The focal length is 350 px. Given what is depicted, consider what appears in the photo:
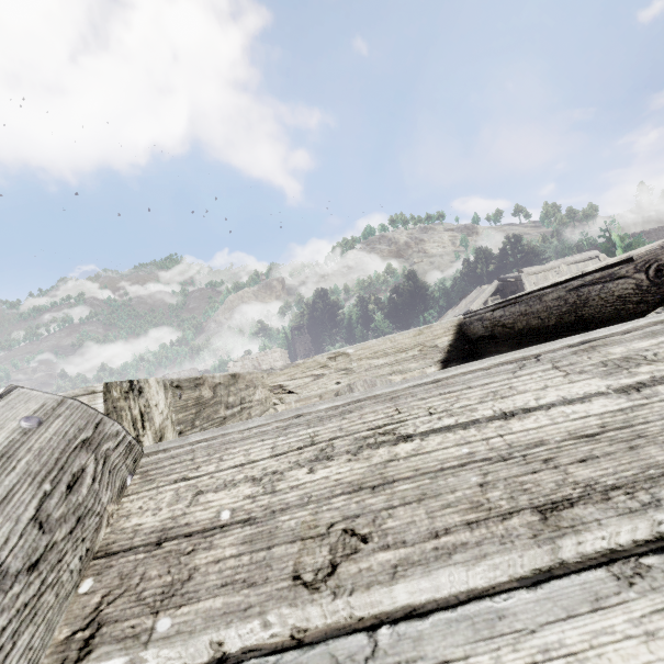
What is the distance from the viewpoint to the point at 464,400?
974 mm

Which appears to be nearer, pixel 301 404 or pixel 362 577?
pixel 362 577

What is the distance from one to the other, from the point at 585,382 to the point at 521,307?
1.63 meters

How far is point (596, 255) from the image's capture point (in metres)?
19.0

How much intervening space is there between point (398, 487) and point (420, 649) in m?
0.28

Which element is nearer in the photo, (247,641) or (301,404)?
(247,641)

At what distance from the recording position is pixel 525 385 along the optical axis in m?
0.97

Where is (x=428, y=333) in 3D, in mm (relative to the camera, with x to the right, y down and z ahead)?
(990, 16, 3572)

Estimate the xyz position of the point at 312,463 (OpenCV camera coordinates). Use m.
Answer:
(-0.05, 0.33, 0.90)

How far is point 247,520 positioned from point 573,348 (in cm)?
104

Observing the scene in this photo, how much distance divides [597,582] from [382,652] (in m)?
0.35

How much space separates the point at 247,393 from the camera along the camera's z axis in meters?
2.76

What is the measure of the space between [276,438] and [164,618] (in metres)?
0.45

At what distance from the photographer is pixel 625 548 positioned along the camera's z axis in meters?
0.57

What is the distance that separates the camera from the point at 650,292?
56.2 inches

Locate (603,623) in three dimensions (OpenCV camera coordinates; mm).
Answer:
(384, 414, 495)

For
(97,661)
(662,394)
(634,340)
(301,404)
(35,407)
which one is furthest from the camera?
(301,404)

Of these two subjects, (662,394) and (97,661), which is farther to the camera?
(662,394)

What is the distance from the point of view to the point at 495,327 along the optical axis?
282cm

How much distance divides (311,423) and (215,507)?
0.33m

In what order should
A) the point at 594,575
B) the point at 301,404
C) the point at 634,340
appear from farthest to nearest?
1. the point at 301,404
2. the point at 634,340
3. the point at 594,575

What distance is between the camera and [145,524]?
33.4 inches

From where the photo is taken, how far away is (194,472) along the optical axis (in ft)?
3.17
